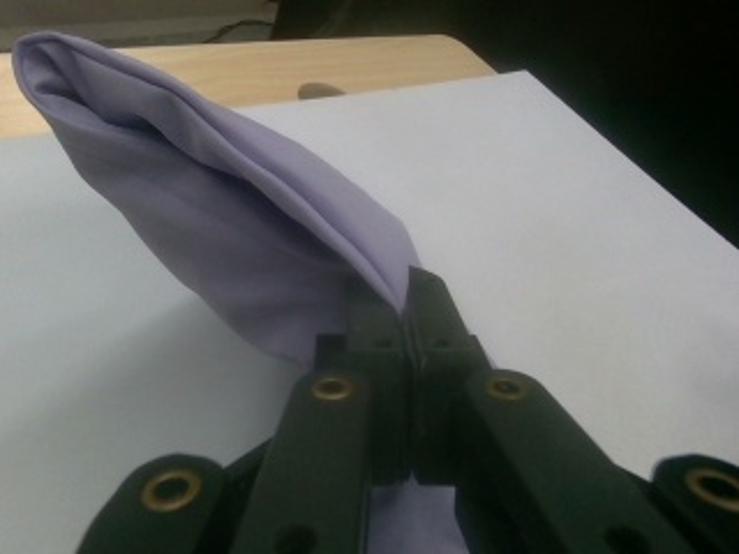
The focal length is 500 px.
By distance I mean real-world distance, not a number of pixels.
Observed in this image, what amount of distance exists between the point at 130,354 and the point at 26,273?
5.6cm

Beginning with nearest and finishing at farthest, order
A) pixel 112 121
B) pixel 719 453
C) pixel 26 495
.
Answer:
pixel 112 121
pixel 26 495
pixel 719 453

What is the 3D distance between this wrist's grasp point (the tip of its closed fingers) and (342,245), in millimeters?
23

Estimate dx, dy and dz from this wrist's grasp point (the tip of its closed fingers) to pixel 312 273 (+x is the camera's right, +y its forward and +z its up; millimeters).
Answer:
(-16, 0, 8)

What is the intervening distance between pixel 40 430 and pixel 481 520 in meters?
0.165

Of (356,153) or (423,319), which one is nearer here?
(423,319)

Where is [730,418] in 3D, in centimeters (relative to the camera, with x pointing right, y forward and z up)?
(21.7, 31.2, -8.6)

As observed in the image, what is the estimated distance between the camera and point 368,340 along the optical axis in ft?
0.280

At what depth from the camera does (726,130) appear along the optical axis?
2.530 feet

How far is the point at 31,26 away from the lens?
4.121 ft

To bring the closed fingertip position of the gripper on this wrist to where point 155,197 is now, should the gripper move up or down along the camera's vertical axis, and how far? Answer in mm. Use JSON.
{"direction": "up", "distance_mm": 25}

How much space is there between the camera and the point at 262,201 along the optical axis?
0.103 meters

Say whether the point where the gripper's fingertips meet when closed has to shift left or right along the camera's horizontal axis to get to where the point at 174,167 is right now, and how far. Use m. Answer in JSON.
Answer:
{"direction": "left", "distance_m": 0.043}

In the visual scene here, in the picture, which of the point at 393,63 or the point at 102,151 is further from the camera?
the point at 393,63

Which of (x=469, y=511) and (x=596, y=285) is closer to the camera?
(x=469, y=511)

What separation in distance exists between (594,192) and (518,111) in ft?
0.340

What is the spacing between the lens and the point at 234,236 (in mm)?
110

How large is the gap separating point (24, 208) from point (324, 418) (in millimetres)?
218

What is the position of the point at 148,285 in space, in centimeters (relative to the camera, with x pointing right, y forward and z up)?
(-9.8, 21.7, -0.4)

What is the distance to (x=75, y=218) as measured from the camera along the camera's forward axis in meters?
0.223

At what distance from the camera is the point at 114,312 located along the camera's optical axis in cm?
20.3

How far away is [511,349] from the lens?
0.278m

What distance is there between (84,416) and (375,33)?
1368 mm

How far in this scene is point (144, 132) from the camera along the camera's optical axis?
9.9 cm

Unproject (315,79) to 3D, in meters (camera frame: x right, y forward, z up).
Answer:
(-0.045, 0.407, 0.161)

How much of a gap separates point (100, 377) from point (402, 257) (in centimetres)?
13.7

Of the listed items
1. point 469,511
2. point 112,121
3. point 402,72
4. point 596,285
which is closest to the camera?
point 469,511
